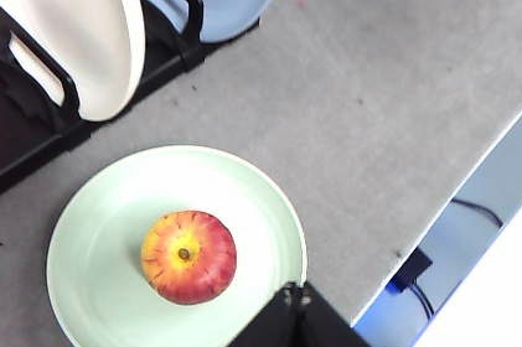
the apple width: 6.9 cm
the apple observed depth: 40.8 cm
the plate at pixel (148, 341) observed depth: 43.4 cm
